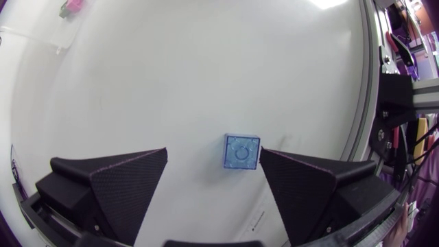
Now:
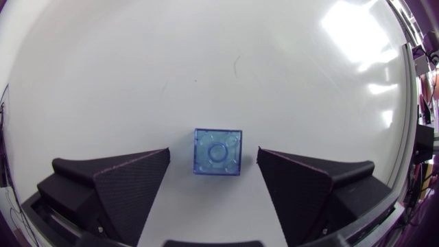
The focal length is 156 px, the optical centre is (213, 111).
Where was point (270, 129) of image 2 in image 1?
[125, 139]
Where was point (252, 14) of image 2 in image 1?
[107, 53]
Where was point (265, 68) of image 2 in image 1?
[115, 96]
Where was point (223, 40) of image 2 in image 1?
[93, 86]
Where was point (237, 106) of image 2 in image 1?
[106, 129]
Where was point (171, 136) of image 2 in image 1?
[87, 154]
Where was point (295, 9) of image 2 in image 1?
[142, 22]
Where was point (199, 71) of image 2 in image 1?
[87, 113]
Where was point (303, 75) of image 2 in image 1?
[142, 88]
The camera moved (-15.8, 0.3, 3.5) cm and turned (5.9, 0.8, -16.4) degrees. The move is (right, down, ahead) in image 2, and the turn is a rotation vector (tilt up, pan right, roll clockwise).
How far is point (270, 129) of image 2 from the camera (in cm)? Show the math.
Match in image 1: (125, 139)
Lens distortion: too large to triangulate
Estimated depth ≈ 12.1 cm
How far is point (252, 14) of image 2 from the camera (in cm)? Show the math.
Match in image 1: (107, 53)
Lens distortion: too large to triangulate
Estimated depth ≈ 13.5 cm
